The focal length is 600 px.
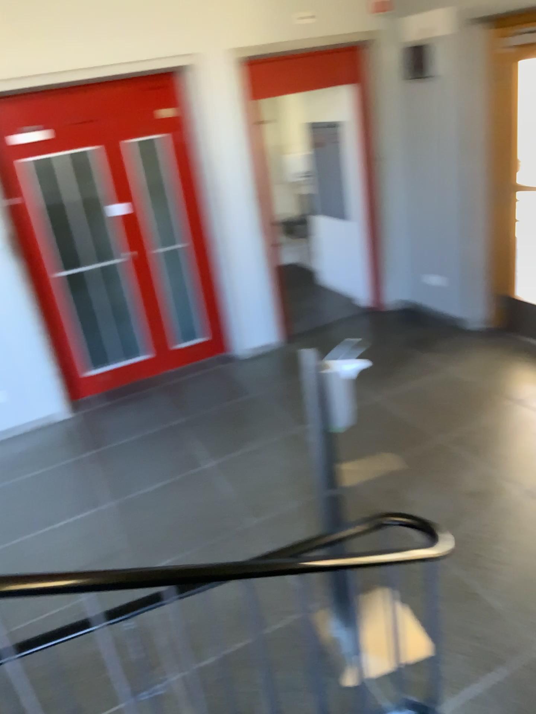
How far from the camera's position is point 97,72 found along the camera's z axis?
4160mm

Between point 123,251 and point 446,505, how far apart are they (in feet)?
10.2

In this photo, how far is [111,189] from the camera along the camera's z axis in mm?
4711

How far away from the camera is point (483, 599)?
2605mm

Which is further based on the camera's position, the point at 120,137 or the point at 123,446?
the point at 120,137

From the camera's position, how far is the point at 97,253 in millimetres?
4777

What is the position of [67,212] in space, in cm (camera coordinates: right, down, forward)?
(-154, -106, 461)

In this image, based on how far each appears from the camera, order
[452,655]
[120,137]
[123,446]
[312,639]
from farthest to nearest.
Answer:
[120,137] → [123,446] → [312,639] → [452,655]

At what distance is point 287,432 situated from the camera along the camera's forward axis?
409cm

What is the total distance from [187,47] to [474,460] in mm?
3519

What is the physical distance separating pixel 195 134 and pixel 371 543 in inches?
134

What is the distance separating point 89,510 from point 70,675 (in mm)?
1155

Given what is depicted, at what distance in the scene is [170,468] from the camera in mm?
3914

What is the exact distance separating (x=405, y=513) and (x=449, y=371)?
1.80 meters

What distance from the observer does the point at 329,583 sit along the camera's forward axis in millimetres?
2695

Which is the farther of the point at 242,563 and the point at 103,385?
the point at 103,385

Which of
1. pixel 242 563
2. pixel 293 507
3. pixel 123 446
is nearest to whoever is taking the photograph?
pixel 242 563

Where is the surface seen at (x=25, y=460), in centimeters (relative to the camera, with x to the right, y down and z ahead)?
(-171, 79, 425)

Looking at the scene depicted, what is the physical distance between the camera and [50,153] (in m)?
4.43

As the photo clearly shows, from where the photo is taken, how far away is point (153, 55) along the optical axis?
4.32 metres

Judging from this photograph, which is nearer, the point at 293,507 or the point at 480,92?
the point at 293,507

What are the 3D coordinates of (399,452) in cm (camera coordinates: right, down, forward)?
(81, 63, 368)

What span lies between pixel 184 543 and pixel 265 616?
0.73 m
